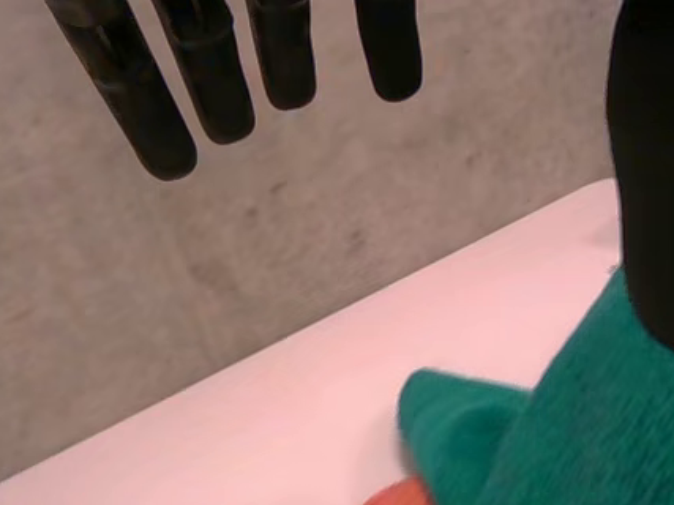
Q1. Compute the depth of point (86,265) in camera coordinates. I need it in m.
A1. 0.647 m.

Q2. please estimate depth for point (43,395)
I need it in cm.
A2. Its depth is about 63.8 cm.

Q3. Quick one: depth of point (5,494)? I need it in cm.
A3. 59.3 cm or so.

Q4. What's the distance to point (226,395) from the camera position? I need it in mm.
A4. I'd say 632 mm.

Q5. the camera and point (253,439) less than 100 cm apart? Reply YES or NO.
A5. YES

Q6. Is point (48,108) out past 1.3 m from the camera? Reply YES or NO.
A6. NO

